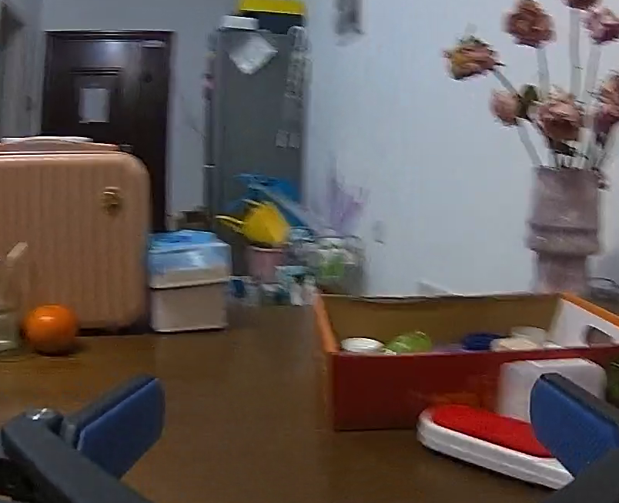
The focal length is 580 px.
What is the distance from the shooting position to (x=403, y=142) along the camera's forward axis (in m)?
2.086

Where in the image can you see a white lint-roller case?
(519, 390)

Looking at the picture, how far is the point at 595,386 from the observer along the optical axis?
0.438 metres

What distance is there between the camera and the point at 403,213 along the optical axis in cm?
209.8

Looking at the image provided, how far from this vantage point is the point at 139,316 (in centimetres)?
74.5

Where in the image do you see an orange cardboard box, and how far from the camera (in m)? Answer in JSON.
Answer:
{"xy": [413, 385], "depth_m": 0.470}

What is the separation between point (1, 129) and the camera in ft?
12.282

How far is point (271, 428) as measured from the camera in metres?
0.484

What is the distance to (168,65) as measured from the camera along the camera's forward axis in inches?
190.40

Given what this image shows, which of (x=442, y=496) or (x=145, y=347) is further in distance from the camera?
(x=145, y=347)

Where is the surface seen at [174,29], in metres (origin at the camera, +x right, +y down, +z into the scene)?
(-1.230, -1.963, 4.777)

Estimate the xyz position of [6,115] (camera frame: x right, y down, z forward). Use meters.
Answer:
(-2.294, -0.995, 3.817)

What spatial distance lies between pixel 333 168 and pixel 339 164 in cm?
7.9

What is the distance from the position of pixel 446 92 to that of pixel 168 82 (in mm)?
3677

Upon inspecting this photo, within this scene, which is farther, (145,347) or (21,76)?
(21,76)

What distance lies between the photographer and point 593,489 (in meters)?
0.070

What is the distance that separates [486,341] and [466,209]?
3.456 feet

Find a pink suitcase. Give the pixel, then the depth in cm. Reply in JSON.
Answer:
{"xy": [40, 231], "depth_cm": 68.0}

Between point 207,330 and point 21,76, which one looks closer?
point 207,330

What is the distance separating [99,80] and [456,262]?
13.289ft
